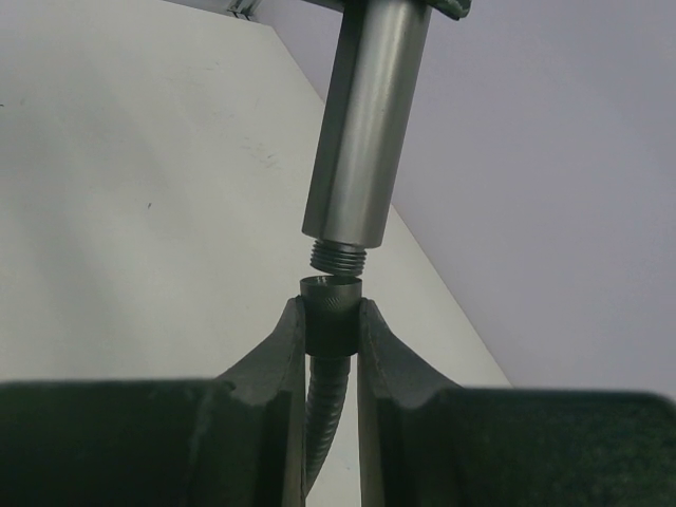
Tell me the distance from the camera to the surface at x=466, y=164. (Unit: mm)
680 millimetres
Let me know the depth of the surface at x=17, y=264. (Unit: mm)
288 millimetres
Compare the depth of the surface at x=512, y=248 and the surface at x=350, y=476. Which is farther?
the surface at x=512, y=248
Tell me if the surface at x=600, y=200 is beyond 300 millimetres from the camera. Yes or no?
yes
